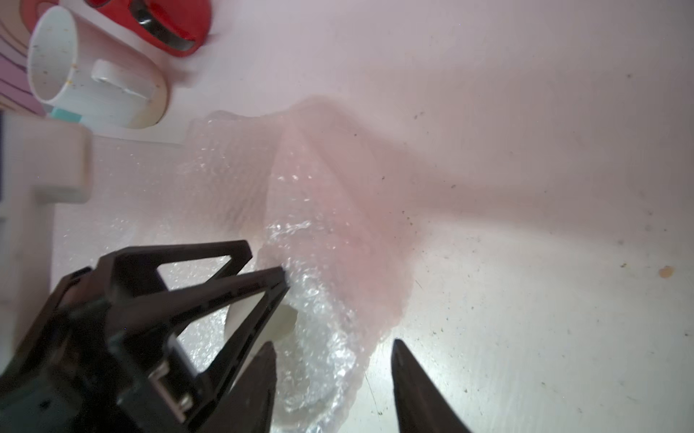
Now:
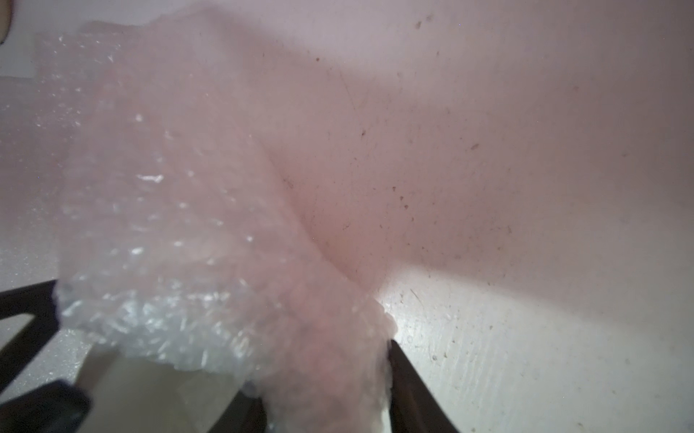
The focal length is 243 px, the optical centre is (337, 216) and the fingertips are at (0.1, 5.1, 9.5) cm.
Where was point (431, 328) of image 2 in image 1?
[430, 309]
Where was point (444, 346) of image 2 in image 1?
[441, 323]
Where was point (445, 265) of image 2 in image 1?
[438, 263]
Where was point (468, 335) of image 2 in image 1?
[457, 314]
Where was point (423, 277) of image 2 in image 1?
[425, 272]
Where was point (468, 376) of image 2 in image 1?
[459, 346]
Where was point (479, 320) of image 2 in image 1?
[464, 302]
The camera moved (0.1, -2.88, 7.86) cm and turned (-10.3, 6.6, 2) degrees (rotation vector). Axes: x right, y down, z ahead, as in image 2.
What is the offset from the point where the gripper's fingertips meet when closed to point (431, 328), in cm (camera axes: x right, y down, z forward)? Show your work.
Same point in image 1: (430, 309)
Lens distortion: small
Without the rotation = (430, 309) rotated by (10.3, -6.6, -2) degrees = (398, 257)
Disparity in y = 257 - 328 = -71 px
Pixels from centre = 257 - 216 = 41 px
Depth = (focal length * move down - pixels from centre * move ahead) / disparity = (243 * (-2.88) - 41 * 7.86) / (-71) = (-699.84 - 322.26) / (-71) = -1022.1 / (-71) = 14.4 cm
Right of the camera ≈ 5.5 cm
Down from the camera ≈ 6.2 cm
Offset = (right, down, depth) - fingertips = (5.5, 6.2, 14.4) - (0.1, 5.1, 9.5) = (5.4, 1.1, 4.9) cm
Is that point where the fingertips would close? no
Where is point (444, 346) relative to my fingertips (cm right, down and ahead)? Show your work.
Same point in image 1: (441, 323)
Lens distortion: small
Without the rotation = (441, 323) rotated by (10.3, -6.6, -2) degrees = (407, 268)
Disparity in y = 268 - 346 = -78 px
Pixels from centre = 268 - 216 = 52 px
Depth = (focal length * move down - pixels from centre * move ahead) / disparity = (243 * (-2.88) - 52 * 7.86) / (-78) = (-699.84 - 408.72) / (-78) = -1108.56 / (-78) = 14.2 cm
Right of the camera ≈ 6.3 cm
Down from the camera ≈ 7.1 cm
Offset = (right, down, depth) - fingertips = (6.3, 7.1, 14.2) - (0.1, 5.1, 9.5) = (6.2, 2.0, 4.7) cm
Is that point where the fingertips would close? no
